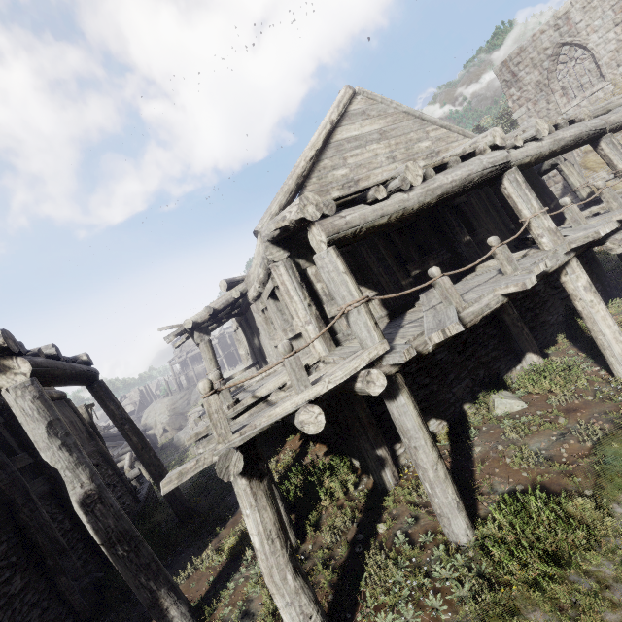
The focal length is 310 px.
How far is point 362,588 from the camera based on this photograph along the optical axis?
430 cm

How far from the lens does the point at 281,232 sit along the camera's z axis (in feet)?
19.3

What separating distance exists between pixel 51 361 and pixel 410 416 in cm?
666

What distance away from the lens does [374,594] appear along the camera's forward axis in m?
4.18

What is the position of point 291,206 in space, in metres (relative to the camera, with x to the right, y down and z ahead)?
(-0.33, -1.73, 5.15)

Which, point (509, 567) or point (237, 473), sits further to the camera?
point (509, 567)

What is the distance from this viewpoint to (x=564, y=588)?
3.19 m

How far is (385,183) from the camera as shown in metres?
6.03

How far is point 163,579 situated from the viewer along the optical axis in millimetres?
4824

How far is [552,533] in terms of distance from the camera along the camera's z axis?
360 cm

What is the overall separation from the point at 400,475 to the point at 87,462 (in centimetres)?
566

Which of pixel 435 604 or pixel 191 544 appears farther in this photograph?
pixel 191 544

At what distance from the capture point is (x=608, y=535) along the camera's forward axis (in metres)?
3.45

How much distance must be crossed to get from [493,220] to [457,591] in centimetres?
891

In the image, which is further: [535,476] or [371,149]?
[371,149]

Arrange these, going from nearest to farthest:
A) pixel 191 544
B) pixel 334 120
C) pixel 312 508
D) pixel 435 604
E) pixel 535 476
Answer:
1. pixel 435 604
2. pixel 535 476
3. pixel 312 508
4. pixel 191 544
5. pixel 334 120

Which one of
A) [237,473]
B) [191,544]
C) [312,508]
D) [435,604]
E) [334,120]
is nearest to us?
[237,473]

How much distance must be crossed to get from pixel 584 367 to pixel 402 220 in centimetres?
561

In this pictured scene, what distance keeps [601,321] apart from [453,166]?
4.10 metres

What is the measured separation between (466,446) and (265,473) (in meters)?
4.20

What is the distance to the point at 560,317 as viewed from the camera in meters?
8.98

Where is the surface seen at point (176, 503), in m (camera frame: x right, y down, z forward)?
(-3.88, 5.55, 8.95)

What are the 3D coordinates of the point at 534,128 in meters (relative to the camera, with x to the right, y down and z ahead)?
(4.99, -4.08, 6.96)
